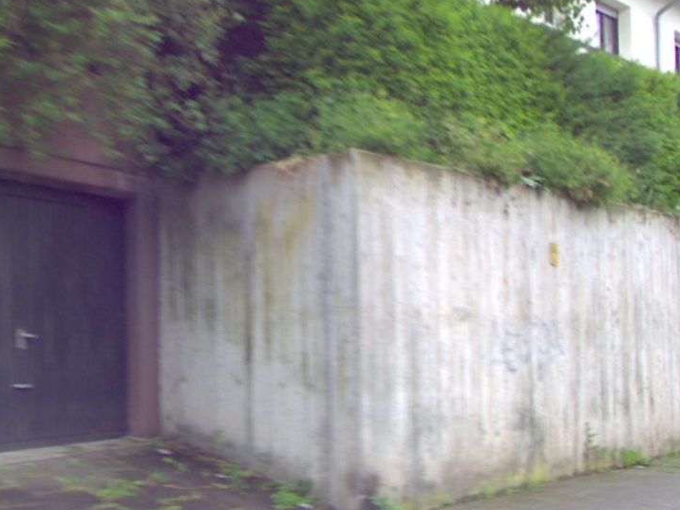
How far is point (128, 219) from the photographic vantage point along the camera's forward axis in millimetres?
8987

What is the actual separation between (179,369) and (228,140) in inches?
84.8

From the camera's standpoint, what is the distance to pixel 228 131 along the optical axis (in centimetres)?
818

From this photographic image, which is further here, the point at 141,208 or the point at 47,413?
the point at 141,208

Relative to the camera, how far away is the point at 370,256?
284 inches

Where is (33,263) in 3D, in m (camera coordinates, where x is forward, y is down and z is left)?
(7.91, 0.05, 2.65)

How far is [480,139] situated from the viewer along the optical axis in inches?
367

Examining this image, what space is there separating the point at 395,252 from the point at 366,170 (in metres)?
0.65

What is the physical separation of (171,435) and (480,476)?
2811mm

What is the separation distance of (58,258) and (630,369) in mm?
6101

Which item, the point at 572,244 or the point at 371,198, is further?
the point at 572,244

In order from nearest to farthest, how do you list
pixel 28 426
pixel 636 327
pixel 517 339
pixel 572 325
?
pixel 28 426, pixel 517 339, pixel 572 325, pixel 636 327

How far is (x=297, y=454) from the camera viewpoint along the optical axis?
746 cm

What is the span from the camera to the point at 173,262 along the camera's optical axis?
8916mm

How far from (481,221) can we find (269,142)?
1.91m

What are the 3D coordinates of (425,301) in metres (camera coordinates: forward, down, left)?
(7.70, 0.36, -0.64)

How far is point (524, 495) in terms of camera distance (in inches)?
331

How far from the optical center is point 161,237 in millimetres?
9042

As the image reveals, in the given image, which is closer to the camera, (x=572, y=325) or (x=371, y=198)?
(x=371, y=198)

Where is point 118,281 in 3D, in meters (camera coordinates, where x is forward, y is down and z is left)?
(8.89, 0.24, 2.13)

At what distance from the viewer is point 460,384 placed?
316 inches

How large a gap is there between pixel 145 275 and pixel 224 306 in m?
1.06

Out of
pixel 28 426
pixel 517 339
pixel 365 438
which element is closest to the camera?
pixel 365 438
